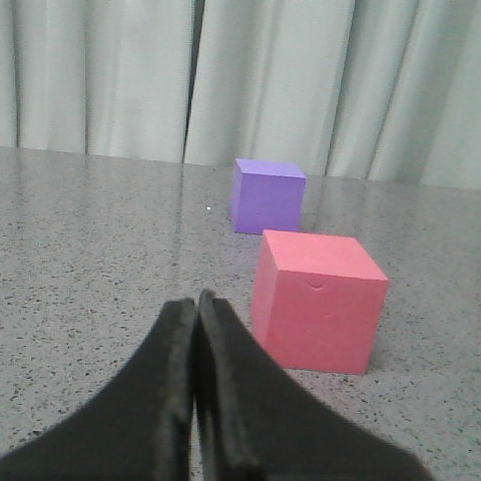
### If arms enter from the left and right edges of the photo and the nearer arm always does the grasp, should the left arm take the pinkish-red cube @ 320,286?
no

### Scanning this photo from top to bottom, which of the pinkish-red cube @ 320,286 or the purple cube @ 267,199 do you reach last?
the pinkish-red cube

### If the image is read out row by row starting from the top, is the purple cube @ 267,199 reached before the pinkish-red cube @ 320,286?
yes

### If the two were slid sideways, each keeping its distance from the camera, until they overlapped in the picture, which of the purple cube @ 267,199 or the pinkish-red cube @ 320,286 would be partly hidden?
the purple cube

